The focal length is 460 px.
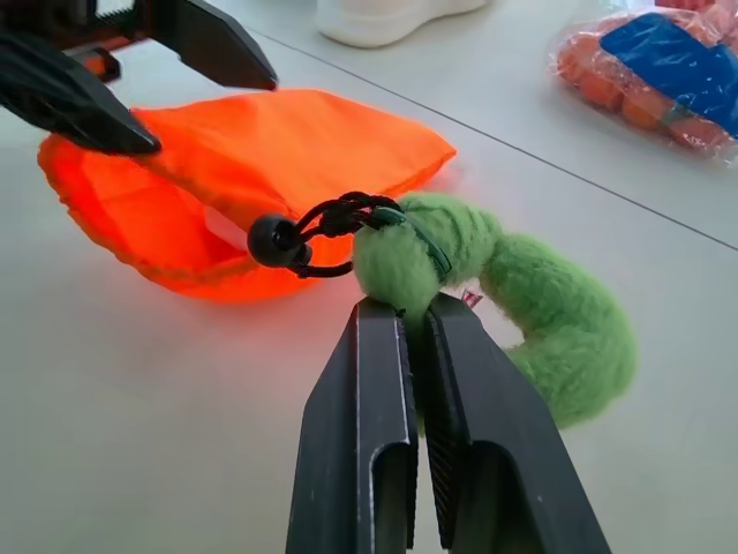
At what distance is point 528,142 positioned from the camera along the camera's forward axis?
1.107 feet

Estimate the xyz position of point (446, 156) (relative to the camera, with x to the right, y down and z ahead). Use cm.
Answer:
(5.3, -7.6, 28.6)

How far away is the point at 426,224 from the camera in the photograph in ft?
0.315

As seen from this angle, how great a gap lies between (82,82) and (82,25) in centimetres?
5.9

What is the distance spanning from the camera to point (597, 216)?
28.0cm

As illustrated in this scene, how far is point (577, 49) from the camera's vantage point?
356mm

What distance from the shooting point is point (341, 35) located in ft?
1.389

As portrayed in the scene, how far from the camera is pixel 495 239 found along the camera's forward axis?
10.5 cm

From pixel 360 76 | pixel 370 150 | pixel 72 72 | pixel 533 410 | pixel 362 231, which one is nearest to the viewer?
pixel 533 410

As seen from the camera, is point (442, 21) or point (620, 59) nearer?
point (620, 59)

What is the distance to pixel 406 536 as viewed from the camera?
0.064m

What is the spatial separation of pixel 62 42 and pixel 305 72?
0.252 metres

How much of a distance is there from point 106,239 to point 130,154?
0.043 meters

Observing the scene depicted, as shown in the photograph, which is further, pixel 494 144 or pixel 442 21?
pixel 442 21

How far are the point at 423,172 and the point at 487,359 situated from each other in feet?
0.712

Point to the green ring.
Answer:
(496, 278)

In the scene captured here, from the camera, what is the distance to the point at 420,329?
8.5 cm

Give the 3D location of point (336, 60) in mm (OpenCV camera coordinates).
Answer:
(-25, -199, 417)
